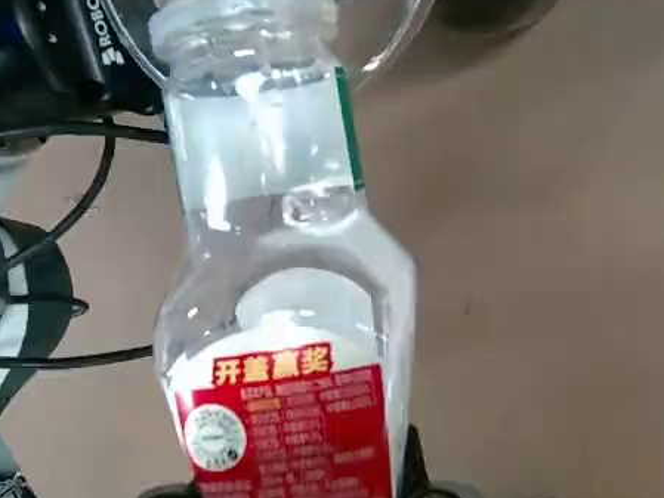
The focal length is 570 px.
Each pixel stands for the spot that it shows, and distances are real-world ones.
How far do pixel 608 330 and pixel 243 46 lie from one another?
510mm

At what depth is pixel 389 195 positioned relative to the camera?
580mm

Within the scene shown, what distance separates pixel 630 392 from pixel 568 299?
0.11 metres

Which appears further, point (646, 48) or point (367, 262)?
point (646, 48)

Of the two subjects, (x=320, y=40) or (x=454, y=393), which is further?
(x=454, y=393)

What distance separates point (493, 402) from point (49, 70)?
53.8 centimetres

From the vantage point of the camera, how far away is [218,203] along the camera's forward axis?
118 mm

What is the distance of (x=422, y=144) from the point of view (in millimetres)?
544

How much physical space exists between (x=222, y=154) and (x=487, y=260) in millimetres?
474

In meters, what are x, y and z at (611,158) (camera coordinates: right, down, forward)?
(0.236, -0.076, 0.472)

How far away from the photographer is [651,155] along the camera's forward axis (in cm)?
45.7

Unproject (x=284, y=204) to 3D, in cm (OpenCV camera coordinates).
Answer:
(-0.9, -0.9, 11.7)

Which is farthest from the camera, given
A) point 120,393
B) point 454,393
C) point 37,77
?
point 120,393

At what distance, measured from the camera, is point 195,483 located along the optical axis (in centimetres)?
11.4

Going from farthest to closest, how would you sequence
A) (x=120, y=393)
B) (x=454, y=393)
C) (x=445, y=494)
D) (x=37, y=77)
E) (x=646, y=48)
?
(x=120, y=393)
(x=454, y=393)
(x=646, y=48)
(x=37, y=77)
(x=445, y=494)

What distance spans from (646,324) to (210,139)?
0.51 metres

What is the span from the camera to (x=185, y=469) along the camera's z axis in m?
0.93

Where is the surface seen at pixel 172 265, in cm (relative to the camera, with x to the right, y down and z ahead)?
(-20.9, 2.1, 76.0)

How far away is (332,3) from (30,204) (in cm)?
84.8

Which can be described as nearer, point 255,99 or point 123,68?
point 255,99

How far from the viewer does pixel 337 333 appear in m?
0.11

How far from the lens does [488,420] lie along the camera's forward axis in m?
0.63

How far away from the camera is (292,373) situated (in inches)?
4.22
